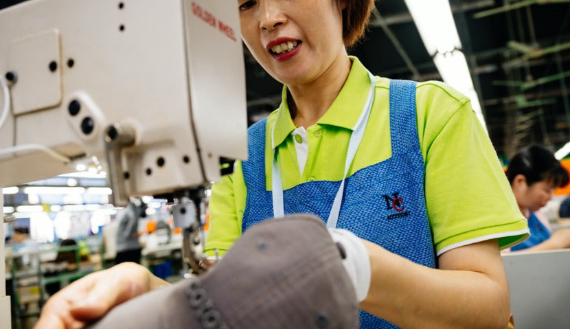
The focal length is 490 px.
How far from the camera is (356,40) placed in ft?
4.13

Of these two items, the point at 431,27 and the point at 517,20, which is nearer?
the point at 431,27

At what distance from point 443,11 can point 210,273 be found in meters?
3.62

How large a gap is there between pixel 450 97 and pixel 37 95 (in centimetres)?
70

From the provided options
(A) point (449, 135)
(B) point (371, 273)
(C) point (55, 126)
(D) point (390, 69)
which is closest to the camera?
(B) point (371, 273)

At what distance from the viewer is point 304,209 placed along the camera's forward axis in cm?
102

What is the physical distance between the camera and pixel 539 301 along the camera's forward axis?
2300 mm

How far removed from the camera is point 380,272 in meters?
0.61

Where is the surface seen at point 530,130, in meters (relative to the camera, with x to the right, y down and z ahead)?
(8.30, -1.15, 17.04)

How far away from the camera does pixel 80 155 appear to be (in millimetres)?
742

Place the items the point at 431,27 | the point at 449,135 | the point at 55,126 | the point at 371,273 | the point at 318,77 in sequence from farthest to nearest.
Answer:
the point at 431,27 → the point at 318,77 → the point at 449,135 → the point at 55,126 → the point at 371,273

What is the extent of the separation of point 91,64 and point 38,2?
0.48 feet

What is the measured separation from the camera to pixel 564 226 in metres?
4.35

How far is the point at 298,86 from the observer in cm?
116

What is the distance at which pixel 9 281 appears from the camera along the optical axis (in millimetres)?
5759

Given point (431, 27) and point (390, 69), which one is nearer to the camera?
point (431, 27)

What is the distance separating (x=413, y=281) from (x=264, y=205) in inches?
19.1

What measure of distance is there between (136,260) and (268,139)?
16.6ft

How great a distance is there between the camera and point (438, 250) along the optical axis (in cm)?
87

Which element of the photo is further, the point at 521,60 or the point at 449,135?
the point at 521,60

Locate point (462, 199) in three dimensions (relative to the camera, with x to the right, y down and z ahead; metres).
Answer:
(0.29, 0.06, 0.83)

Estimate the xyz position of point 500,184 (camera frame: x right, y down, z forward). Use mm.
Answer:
(358, 33, 835)

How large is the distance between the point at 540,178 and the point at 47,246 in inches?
255
